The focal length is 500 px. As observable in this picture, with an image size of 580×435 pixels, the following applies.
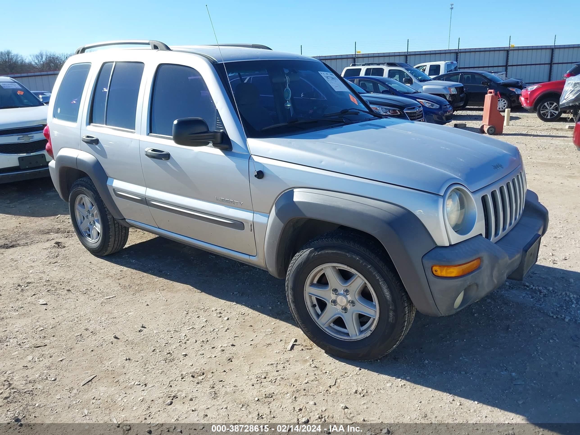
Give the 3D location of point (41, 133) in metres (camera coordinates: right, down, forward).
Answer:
(-3.88, -1.31, 7.79)

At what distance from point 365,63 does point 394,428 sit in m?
26.5

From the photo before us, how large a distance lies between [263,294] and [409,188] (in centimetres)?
191

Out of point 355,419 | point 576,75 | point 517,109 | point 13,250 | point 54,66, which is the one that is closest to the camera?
point 355,419

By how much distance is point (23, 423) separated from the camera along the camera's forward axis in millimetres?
2836

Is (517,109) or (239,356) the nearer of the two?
(239,356)

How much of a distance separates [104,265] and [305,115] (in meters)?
2.68

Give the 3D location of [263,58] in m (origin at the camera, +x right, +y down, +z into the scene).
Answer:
(-0.21, -1.28, 4.01)

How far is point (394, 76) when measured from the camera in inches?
687

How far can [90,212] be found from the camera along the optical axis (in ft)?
16.8

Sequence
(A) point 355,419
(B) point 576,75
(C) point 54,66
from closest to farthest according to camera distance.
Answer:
(A) point 355,419
(B) point 576,75
(C) point 54,66

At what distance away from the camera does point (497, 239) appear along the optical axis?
3.17 m

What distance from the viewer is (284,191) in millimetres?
3234

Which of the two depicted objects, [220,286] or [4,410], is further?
[220,286]

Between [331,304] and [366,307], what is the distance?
9.8 inches

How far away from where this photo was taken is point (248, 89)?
3682 mm

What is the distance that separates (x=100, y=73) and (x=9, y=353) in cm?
258

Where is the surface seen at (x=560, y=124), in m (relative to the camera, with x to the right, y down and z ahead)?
(7.68, -2.63, 14.11)

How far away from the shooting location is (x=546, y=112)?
1460 centimetres

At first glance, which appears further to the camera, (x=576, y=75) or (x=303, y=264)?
(x=576, y=75)

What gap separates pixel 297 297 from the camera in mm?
3334

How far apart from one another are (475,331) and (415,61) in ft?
91.8

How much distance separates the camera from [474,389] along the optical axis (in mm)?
2955
